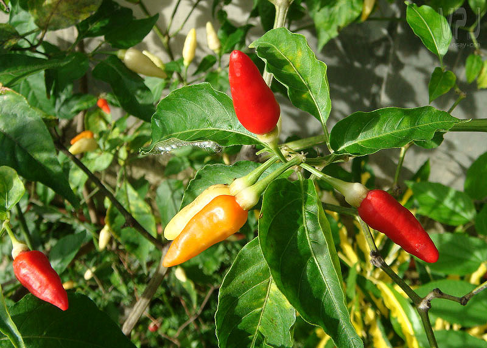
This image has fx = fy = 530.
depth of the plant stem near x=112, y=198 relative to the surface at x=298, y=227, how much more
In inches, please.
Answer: 3.5
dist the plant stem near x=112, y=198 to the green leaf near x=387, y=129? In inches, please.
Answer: 5.9
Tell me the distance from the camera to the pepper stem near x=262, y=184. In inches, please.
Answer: 7.4
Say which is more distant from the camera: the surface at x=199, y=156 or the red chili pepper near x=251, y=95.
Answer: surface at x=199, y=156
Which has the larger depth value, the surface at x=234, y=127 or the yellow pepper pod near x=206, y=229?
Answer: surface at x=234, y=127
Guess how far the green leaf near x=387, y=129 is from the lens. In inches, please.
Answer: 7.7
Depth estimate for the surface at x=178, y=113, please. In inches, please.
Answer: 8.3
